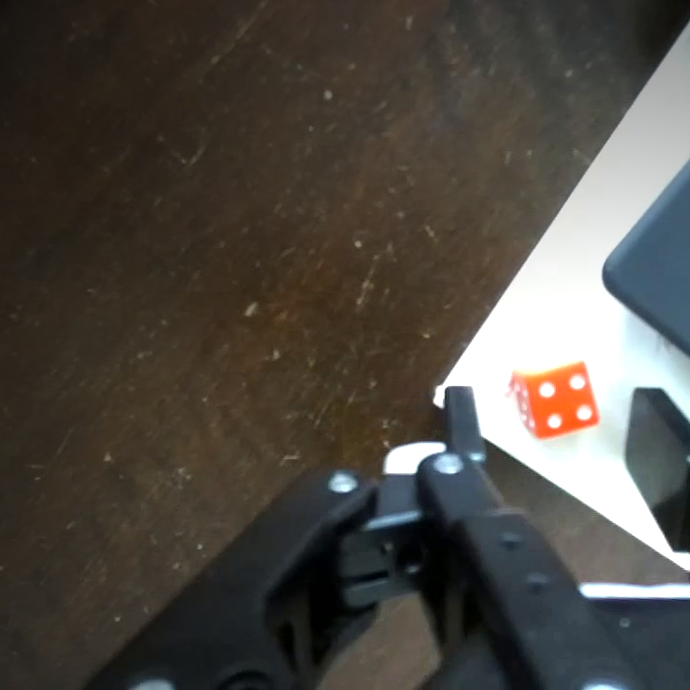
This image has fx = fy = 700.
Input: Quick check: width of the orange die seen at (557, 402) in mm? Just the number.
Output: 18
